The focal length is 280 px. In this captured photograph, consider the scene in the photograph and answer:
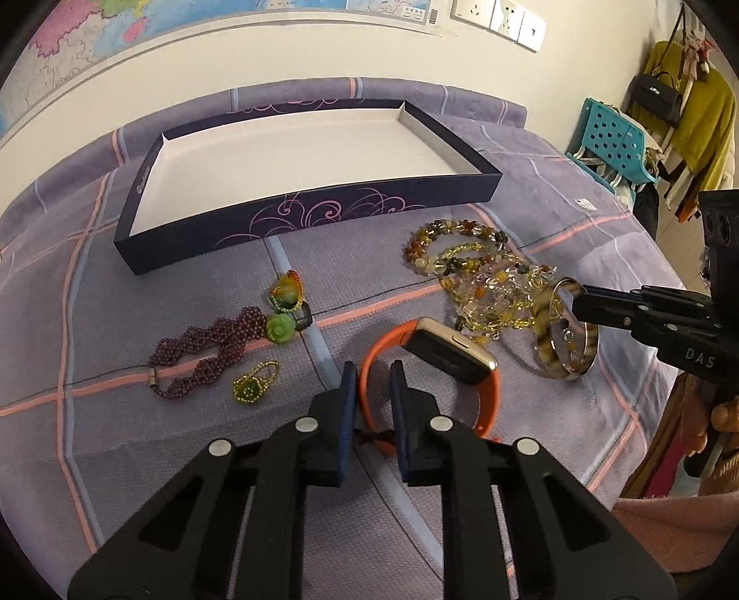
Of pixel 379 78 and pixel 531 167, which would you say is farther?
pixel 379 78

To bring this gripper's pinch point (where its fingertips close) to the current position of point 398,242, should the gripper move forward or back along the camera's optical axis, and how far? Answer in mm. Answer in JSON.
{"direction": "forward", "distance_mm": 54}

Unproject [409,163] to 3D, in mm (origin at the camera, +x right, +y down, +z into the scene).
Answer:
(37, -129, 250)

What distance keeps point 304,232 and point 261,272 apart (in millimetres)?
41

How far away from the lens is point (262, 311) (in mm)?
142

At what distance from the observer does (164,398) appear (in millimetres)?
104

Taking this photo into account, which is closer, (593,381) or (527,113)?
(593,381)

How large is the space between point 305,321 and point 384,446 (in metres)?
0.071

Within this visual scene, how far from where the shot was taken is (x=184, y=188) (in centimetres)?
19.2

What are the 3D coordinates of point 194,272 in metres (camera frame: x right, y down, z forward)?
(-0.108, -0.016, 0.150)

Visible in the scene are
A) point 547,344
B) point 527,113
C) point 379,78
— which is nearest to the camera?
point 547,344

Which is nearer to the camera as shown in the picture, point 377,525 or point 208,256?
point 377,525

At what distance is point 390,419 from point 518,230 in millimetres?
190

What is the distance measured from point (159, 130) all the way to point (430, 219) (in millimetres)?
346

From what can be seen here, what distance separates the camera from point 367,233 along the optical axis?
0.610 feet

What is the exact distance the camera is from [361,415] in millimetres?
117

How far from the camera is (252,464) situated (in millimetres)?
65

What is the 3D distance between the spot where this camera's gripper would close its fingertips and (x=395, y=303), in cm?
4.3

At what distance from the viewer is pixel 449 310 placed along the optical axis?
158 mm

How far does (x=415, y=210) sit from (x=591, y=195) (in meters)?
0.328

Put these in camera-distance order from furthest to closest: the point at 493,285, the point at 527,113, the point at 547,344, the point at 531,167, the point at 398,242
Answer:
1. the point at 527,113
2. the point at 531,167
3. the point at 398,242
4. the point at 493,285
5. the point at 547,344

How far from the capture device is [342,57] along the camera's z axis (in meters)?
0.291

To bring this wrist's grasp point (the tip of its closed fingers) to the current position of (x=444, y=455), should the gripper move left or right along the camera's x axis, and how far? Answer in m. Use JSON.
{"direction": "right", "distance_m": 0.020}

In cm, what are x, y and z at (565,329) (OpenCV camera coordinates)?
(13.2, 2.1, 16.0)

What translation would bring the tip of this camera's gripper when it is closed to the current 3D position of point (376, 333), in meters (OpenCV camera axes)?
(0.003, -0.017, 0.014)

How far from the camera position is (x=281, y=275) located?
0.157m

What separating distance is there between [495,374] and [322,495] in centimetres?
9.2
